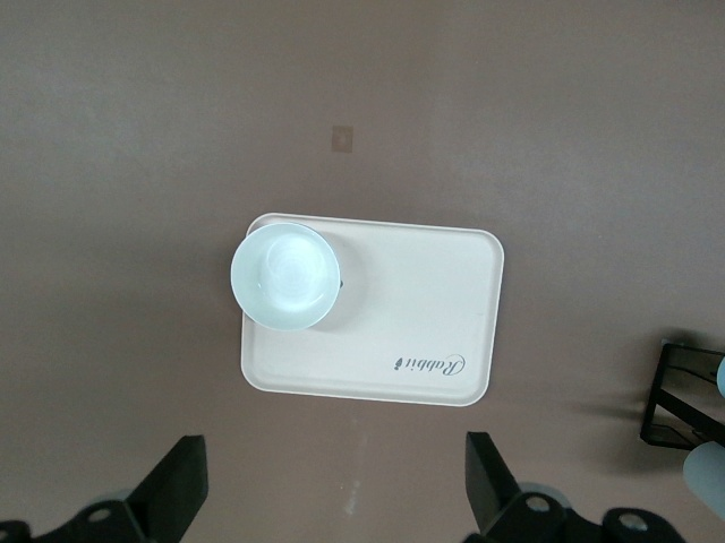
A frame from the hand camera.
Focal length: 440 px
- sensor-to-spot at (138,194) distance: 53 cm
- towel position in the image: not in this picture
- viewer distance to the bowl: 52 cm
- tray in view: 1
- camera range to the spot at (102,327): 55 cm
